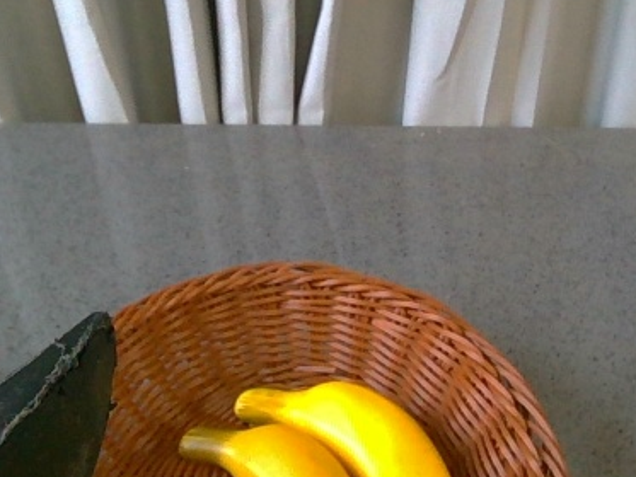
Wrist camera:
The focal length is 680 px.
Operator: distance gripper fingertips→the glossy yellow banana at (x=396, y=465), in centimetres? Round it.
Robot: 21
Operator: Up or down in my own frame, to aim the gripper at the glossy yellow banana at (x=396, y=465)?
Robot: down
